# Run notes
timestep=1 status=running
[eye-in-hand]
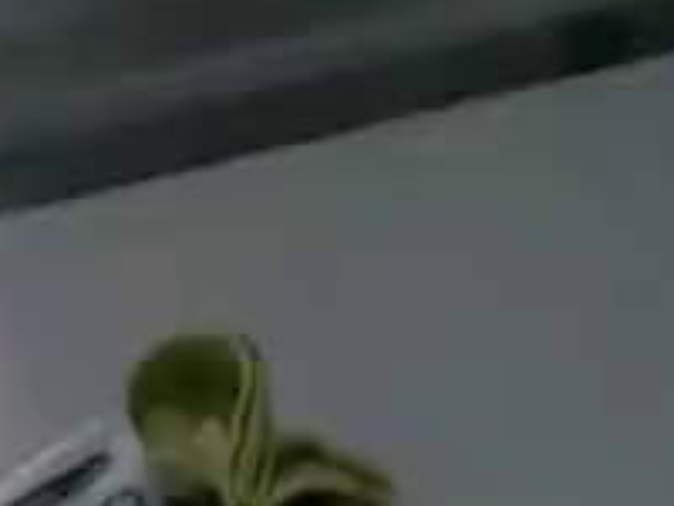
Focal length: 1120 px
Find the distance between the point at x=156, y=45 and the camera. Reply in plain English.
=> The point at x=156, y=45 is at a depth of 127.7 centimetres.
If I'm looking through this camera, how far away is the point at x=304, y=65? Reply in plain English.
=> The point at x=304, y=65 has a depth from the camera of 118.2 centimetres.
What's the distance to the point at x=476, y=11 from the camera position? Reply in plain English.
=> The z-distance from the camera to the point at x=476, y=11 is 123.2 centimetres.
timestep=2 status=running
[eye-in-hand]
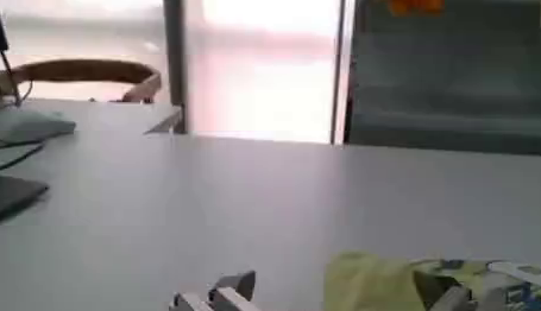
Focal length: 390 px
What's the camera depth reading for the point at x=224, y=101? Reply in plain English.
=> The distance between the camera and the point at x=224, y=101 comes out to 180.1 centimetres.
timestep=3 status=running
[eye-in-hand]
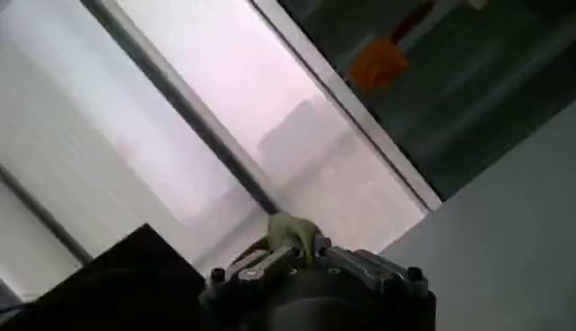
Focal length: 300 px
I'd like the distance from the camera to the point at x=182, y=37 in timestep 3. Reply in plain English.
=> The distance from the camera to the point at x=182, y=37 in timestep 3 is 167.2 centimetres.
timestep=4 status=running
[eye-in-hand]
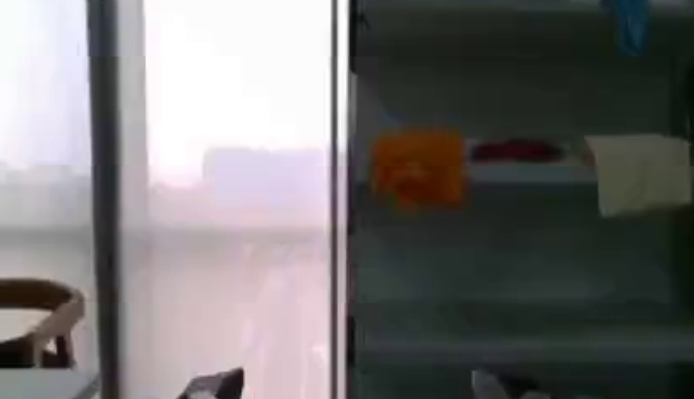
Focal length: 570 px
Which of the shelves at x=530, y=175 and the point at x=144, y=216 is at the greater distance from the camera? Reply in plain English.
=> Given the shelves at x=530, y=175 and the point at x=144, y=216, the farther one from the lens is the point at x=144, y=216.
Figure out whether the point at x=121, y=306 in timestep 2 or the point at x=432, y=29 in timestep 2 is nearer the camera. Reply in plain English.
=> Of the point at x=121, y=306 in timestep 2 and the point at x=432, y=29 in timestep 2, the one nearer the lens is the point at x=121, y=306 in timestep 2.
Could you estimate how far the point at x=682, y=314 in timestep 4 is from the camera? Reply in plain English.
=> The camera sees the point at x=682, y=314 in timestep 4 at a depth of 139.2 centimetres.
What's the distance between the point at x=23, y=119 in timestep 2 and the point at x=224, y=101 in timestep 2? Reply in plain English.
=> A straight line from the point at x=23, y=119 in timestep 2 to the point at x=224, y=101 in timestep 2 would be 122.6 centimetres long.
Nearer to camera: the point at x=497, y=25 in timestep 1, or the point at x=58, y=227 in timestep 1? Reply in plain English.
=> In the depth comparison of the point at x=497, y=25 in timestep 1 and the point at x=58, y=227 in timestep 1, the closer one is the point at x=58, y=227 in timestep 1.
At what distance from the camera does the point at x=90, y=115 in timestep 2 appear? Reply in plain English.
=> The depth of the point at x=90, y=115 in timestep 2 is 73.9 centimetres.
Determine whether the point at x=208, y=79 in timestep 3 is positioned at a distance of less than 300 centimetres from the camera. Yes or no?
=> yes
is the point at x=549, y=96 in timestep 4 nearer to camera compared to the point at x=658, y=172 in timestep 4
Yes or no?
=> no
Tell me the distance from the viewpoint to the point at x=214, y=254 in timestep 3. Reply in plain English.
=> From where the picture was taken, the point at x=214, y=254 in timestep 3 is about 192.3 centimetres away.
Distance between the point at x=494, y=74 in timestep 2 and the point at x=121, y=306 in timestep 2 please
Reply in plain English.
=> The segment joining the point at x=494, y=74 in timestep 2 and the point at x=121, y=306 in timestep 2 has a length of 151.8 centimetres.
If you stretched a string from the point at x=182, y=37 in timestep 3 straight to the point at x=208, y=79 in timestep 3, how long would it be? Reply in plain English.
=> Taking depth into account, the point at x=182, y=37 in timestep 3 and the point at x=208, y=79 in timestep 3 are 26.9 centimetres apart.
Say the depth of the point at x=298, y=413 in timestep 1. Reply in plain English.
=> The camera is separated from the point at x=298, y=413 in timestep 1 by 37.8 centimetres.
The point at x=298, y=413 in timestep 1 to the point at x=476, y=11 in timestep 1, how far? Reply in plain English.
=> From the point at x=298, y=413 in timestep 1 to the point at x=476, y=11 in timestep 1 it is 92.4 centimetres.
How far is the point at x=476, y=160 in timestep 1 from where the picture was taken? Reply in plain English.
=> The point at x=476, y=160 in timestep 1 appears at a camera distance of 58.5 centimetres.
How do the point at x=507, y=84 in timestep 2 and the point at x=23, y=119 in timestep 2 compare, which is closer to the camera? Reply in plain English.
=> Comparing how far the point at x=507, y=84 in timestep 2 and the point at x=23, y=119 in timestep 2 are from the camera, the nearer is the point at x=23, y=119 in timestep 2.
